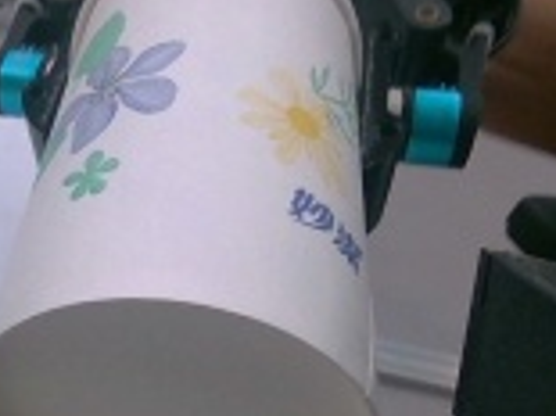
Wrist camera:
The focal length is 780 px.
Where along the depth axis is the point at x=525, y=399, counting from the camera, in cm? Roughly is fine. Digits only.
10

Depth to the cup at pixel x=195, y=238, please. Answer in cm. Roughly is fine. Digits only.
9

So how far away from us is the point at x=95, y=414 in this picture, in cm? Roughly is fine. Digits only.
10

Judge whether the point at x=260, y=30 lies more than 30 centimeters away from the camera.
nope

